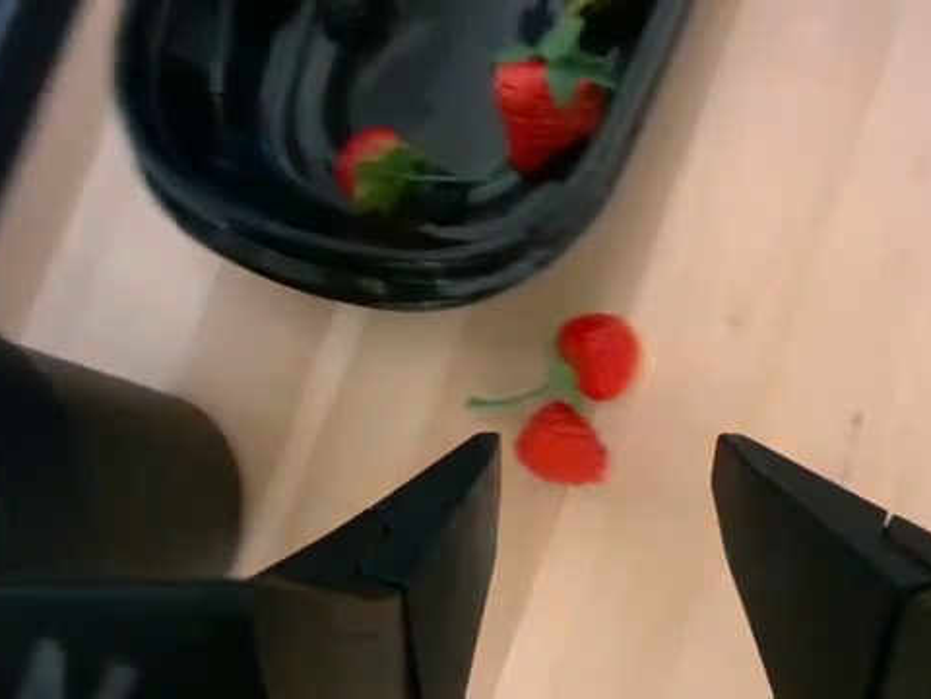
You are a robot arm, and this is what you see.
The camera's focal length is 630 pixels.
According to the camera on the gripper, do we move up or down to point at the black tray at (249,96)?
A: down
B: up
B: up

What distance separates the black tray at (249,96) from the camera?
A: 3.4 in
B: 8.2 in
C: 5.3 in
B: 8.2 in

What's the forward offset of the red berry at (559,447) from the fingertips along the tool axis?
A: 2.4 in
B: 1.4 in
A: 2.4 in

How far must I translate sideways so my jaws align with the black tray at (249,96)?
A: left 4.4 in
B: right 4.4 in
A: left 4.4 in

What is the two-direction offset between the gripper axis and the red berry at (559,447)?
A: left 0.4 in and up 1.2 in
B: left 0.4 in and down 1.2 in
B: left 0.4 in and down 1.2 in

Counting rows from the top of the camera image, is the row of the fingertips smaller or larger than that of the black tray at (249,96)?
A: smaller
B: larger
B: larger

